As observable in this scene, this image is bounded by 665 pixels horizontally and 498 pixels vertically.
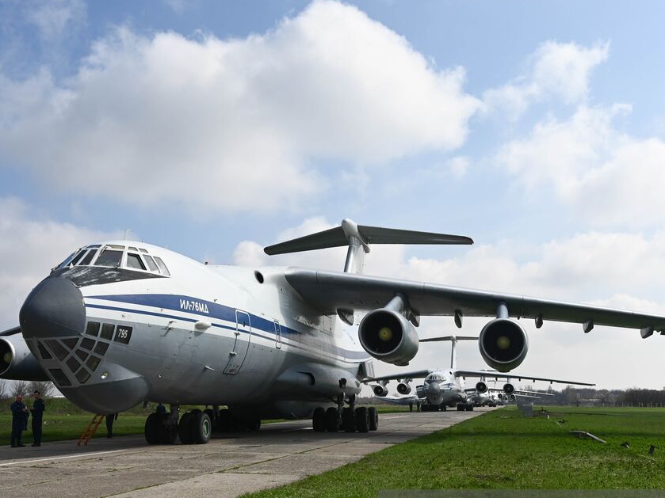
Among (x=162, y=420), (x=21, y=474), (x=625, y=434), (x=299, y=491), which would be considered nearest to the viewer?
(x=299, y=491)

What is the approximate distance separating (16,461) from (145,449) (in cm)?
250

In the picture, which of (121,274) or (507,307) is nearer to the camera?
(121,274)

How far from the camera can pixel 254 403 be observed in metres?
16.1

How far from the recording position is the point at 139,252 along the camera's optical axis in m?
11.4

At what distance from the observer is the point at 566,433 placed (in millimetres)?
14992

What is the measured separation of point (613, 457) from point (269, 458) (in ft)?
15.8

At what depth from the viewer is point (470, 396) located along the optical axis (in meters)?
62.0

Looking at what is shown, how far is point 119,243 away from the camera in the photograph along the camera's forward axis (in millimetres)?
11352

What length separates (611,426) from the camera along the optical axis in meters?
20.9

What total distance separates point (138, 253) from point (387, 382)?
34.6 meters

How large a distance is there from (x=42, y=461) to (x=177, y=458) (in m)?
1.88

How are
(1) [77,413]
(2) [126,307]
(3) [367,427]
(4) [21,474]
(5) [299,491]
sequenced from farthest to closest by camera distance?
(1) [77,413]
(3) [367,427]
(2) [126,307]
(4) [21,474]
(5) [299,491]

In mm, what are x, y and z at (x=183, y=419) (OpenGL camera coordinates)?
(-2925, -3361, -12534)

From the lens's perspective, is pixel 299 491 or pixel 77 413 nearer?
pixel 299 491

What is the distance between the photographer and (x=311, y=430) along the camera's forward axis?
1976 cm

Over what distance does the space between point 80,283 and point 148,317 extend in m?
1.25

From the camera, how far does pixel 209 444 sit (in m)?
12.6

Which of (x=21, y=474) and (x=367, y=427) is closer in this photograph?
(x=21, y=474)

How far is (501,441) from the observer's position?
1220 centimetres

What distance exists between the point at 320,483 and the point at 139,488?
1784 millimetres

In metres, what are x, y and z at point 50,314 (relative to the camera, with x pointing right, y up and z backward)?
(-4.05, -0.96, -9.26)

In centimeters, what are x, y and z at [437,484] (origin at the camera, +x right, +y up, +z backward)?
(98, -221, -592)
